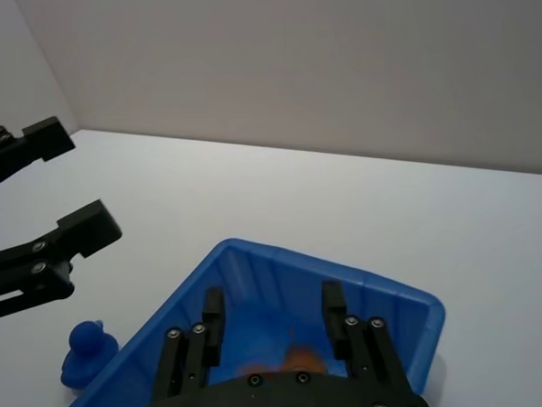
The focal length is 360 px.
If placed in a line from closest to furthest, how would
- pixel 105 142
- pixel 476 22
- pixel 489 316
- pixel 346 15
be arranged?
pixel 489 316, pixel 476 22, pixel 346 15, pixel 105 142

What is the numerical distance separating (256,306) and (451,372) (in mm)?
162

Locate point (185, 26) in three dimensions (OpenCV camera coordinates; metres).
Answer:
(-0.126, -0.258, 0.521)

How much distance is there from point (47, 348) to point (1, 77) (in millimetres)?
587

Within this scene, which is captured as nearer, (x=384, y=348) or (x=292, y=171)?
(x=384, y=348)

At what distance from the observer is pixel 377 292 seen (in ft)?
0.806

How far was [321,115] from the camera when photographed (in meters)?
0.507

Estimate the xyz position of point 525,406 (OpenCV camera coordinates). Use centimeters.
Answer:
(16.6, 13.3, 23.7)

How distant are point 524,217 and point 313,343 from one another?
25.2 cm

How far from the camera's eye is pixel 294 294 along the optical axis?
296mm

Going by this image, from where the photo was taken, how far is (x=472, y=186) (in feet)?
1.358

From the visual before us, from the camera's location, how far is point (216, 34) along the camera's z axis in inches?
19.89

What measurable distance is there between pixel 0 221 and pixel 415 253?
0.612 m

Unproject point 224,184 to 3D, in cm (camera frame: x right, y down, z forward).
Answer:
(-6.7, -2.8, 51.8)

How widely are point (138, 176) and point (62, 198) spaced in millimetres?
130

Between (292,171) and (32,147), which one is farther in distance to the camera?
(292,171)

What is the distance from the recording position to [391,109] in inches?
17.89

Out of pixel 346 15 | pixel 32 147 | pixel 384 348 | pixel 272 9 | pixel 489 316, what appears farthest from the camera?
pixel 272 9

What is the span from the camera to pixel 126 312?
1.198 ft

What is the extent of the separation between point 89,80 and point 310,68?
18.92 inches

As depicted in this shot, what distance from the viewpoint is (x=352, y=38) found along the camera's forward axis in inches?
16.70

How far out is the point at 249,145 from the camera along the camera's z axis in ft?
1.975

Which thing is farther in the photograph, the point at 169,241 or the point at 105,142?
the point at 105,142
